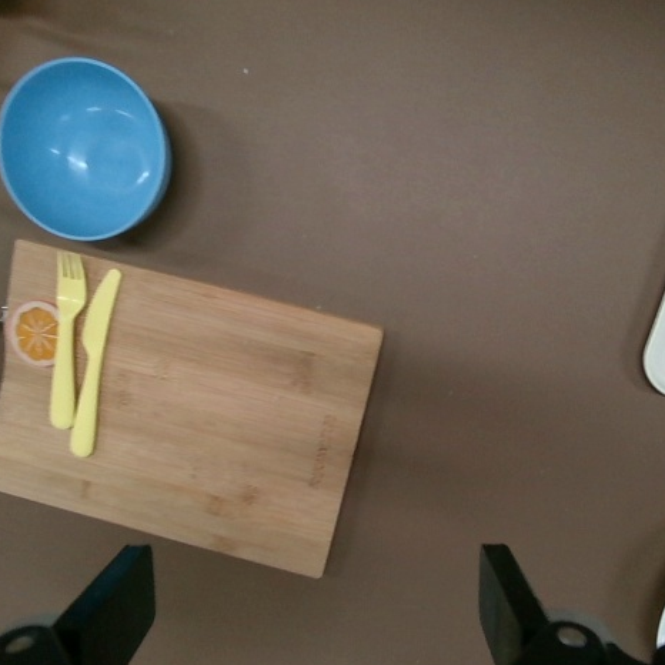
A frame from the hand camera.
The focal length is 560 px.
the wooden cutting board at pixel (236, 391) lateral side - left
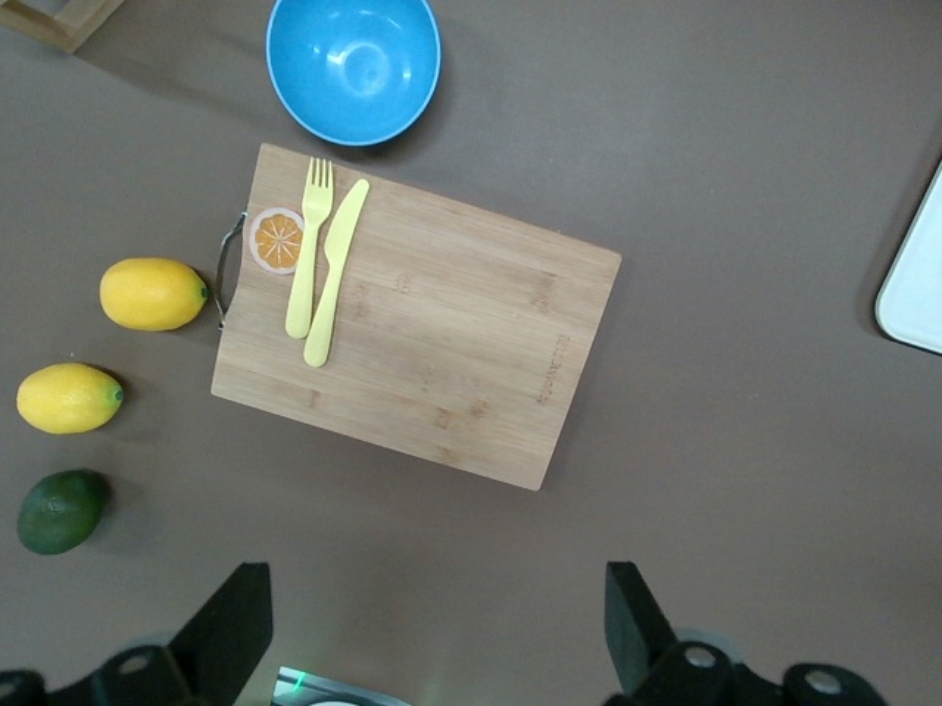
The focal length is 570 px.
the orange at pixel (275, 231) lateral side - left
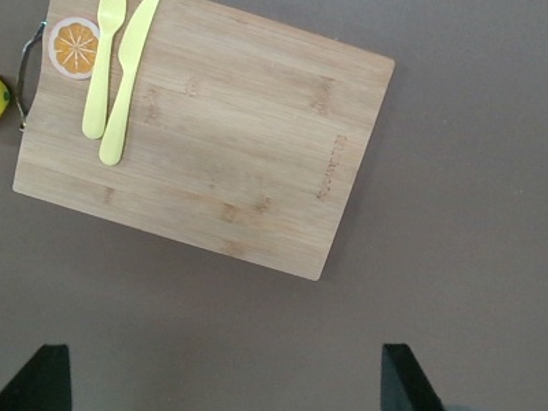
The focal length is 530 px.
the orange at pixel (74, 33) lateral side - left
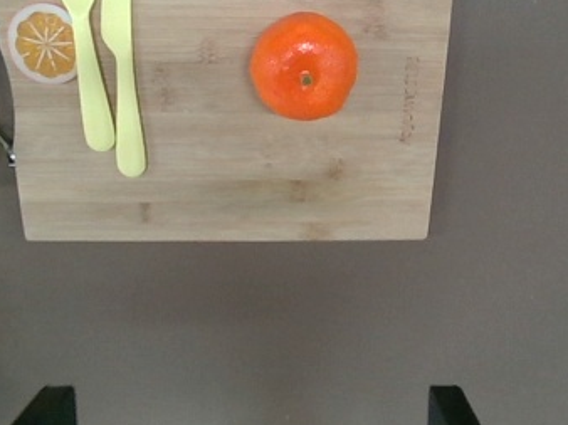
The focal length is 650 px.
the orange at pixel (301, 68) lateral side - right
